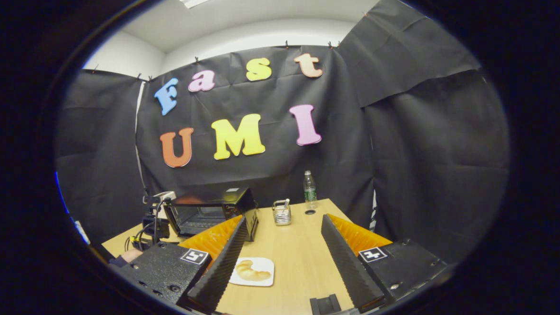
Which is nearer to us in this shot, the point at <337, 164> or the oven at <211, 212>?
The oven at <211, 212>.
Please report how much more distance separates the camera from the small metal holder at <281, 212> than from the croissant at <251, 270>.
33.3 cm.
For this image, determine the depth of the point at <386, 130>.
74.3 cm.
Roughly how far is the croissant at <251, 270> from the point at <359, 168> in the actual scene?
90.8 cm.
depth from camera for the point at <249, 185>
97.1 cm.
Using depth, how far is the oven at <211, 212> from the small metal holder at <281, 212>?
34.4 cm.
